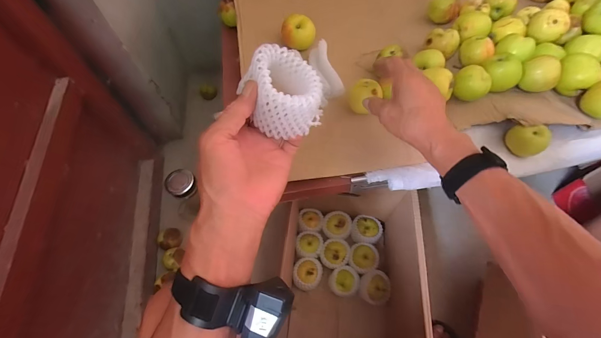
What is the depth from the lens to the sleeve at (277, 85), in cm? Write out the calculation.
Edges: (276, 44), (276, 139)
Real size parallel to the image plane ≈ 9.3 cm
Apparent size = 139 − 44 = 95 px
Focal length ≈ 280 px
Depth = focal length × real size / apparent size = 280 × 9.3 / 95 = 27.4 cm
